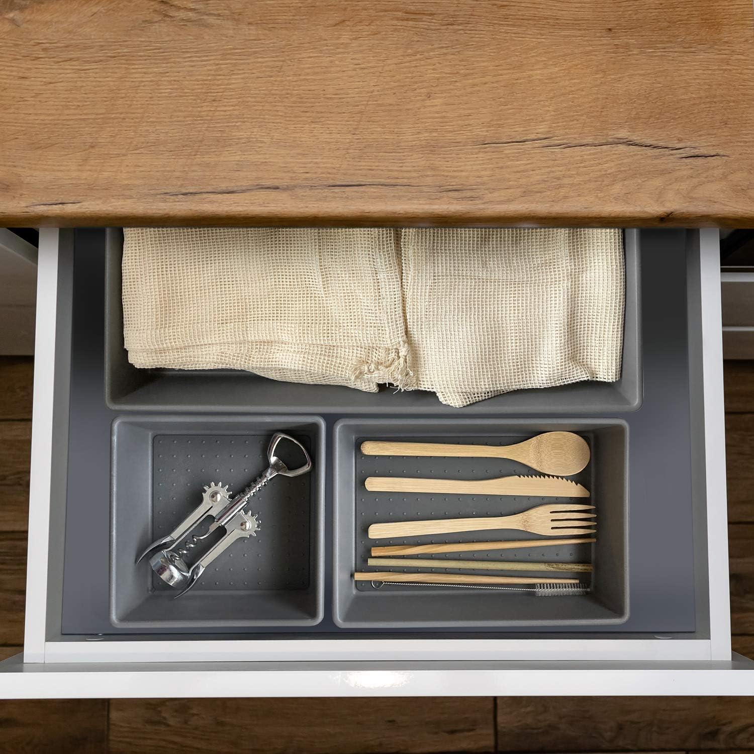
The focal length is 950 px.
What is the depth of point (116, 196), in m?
0.60
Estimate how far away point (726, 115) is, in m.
0.61
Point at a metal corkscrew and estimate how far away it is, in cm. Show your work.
Pixel: (222, 516)
Endpoints: (159, 575), (301, 444)
Apparent size = sqrt((301 - 159)**2 + (575 - 444)**2) = 193 px
Actual size ~ 16.9 cm
Depth = focal length * actual size / apparent size = 950 * 16.9 / 193 = 83.2 cm
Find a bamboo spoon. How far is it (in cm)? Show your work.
Pixel: (524, 452)
Endpoints: (361, 448), (587, 455)
Apparent size = sqrt((587 - 361)**2 + (455 - 448)**2) = 226 px
Actual size ~ 20.0 cm
Depth = focal length * actual size / apparent size = 950 * 20.0 / 226 = 84.1 cm
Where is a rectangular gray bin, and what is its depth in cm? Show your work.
Pixel: (342, 398)
Endpoints: (105, 375), (640, 379)
Apparent size = sqrt((640 - 105)**2 + (379 - 375)**2) = 535 px
Actual size ~ 42.9 cm
Depth = focal length * actual size / apparent size = 950 * 42.9 / 535 = 76.2 cm
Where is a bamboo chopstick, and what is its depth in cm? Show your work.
Pixel: (455, 578)
Endpoints: (354, 575), (578, 581)
Apparent size = sqrt((578 - 354)**2 + (581 - 575)**2) = 224 px
Actual size ~ 19.7 cm
Depth = focal length * actual size / apparent size = 950 * 19.7 / 224 = 83.5 cm
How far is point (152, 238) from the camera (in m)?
0.75
